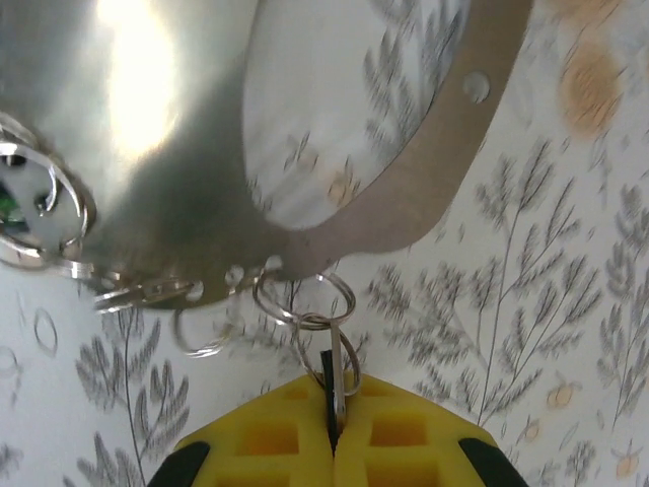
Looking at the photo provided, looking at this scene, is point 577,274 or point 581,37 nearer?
point 581,37

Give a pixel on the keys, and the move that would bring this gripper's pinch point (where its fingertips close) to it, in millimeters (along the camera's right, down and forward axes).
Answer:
(339, 384), offset (1, -7, -14)

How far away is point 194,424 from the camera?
11.3cm

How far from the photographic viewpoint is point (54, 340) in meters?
0.097

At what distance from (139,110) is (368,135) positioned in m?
0.060

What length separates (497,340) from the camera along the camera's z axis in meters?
0.145

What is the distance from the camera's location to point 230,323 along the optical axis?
0.111m

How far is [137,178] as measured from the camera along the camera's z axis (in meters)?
0.096

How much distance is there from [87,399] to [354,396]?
0.072 metres

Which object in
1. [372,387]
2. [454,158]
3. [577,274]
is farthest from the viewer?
[577,274]

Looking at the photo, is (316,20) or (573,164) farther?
(573,164)

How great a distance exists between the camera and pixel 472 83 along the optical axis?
12.1 cm

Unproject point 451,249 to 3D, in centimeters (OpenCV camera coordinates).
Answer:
(4.1, 0.2, 13.0)

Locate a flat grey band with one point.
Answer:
[406, 203]

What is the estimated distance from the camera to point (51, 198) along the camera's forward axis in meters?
0.091

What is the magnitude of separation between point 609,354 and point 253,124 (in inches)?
6.87

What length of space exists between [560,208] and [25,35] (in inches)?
6.43

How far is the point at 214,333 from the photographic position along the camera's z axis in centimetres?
11.0

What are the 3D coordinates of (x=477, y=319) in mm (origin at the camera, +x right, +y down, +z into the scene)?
(53, 27, 140)
